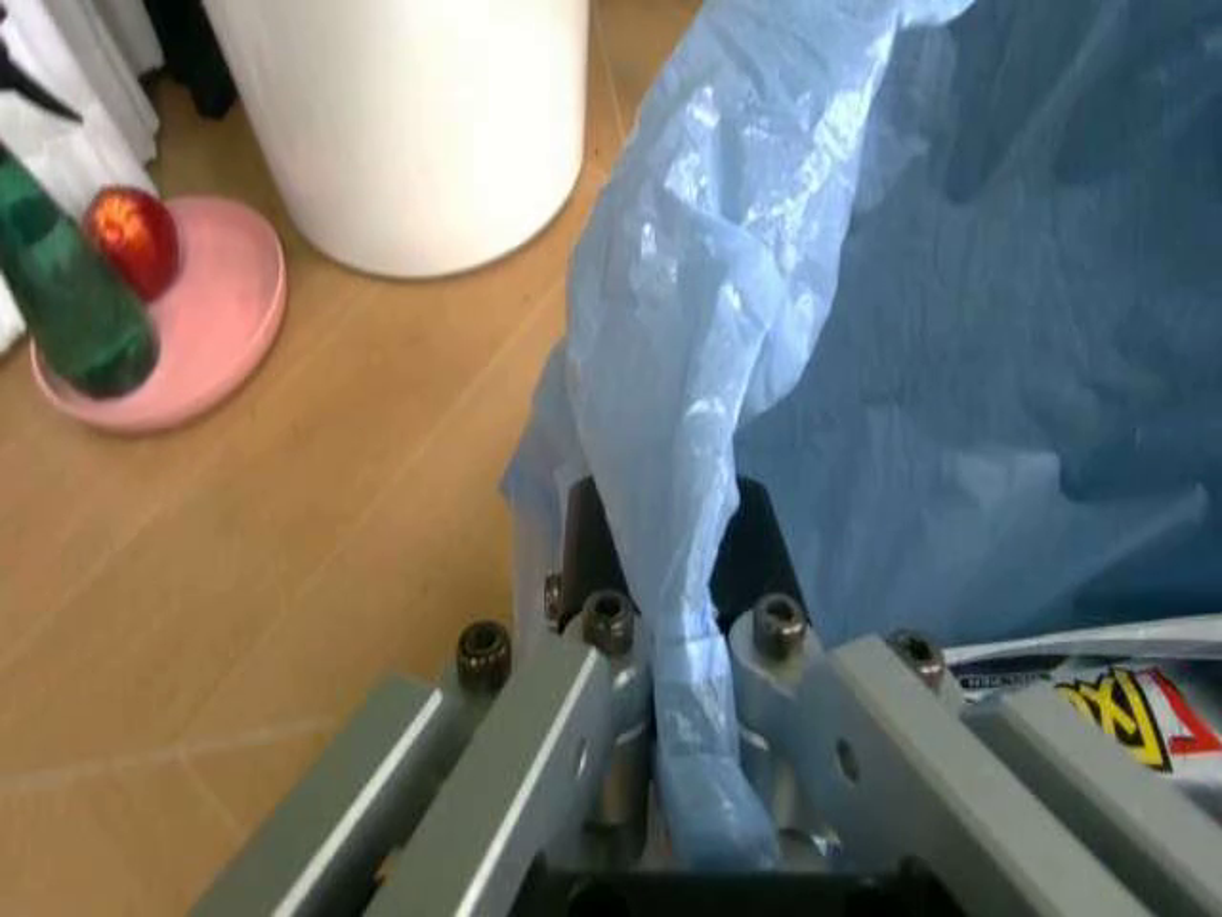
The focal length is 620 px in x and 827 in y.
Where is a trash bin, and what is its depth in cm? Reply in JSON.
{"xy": [417, 123], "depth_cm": 50.5}
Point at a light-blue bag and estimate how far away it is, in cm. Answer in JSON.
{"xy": [898, 266], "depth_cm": 19.1}
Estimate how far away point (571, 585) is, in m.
0.104
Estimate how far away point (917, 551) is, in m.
0.221
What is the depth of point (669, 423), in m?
0.095
